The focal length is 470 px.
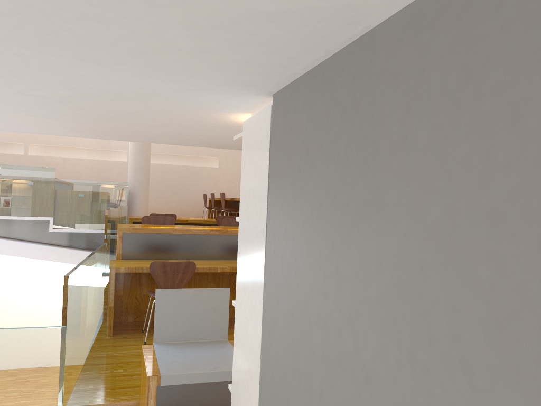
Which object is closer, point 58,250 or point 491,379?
point 491,379

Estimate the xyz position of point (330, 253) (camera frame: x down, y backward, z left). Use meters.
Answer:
(0.11, -1.01, -0.13)

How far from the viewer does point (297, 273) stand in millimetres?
1190

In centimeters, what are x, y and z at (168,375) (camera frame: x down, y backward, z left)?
(86, -233, 51)

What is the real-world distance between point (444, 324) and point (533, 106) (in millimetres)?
312

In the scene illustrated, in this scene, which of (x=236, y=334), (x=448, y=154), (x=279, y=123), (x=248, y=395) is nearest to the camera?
(x=448, y=154)

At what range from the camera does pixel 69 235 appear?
7.51 m

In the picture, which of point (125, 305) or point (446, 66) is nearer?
point (446, 66)

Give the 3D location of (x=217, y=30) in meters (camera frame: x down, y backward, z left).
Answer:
(-0.34, -0.93, 0.10)

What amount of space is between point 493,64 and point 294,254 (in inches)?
28.8

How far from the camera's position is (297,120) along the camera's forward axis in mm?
1239

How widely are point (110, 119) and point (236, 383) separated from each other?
3.99ft

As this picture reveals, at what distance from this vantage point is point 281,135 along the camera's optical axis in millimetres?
1351

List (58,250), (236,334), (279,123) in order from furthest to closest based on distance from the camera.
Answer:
(58,250), (236,334), (279,123)

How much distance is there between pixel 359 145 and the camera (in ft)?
2.99

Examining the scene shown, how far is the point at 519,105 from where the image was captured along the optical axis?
21.6 inches

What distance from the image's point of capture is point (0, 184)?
273 inches

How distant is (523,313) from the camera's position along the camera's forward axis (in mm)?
531

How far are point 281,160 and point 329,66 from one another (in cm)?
35

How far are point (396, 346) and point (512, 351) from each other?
0.79 ft

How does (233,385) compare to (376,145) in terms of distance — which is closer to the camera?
(376,145)

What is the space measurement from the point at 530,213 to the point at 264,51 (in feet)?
2.28

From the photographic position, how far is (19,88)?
151cm
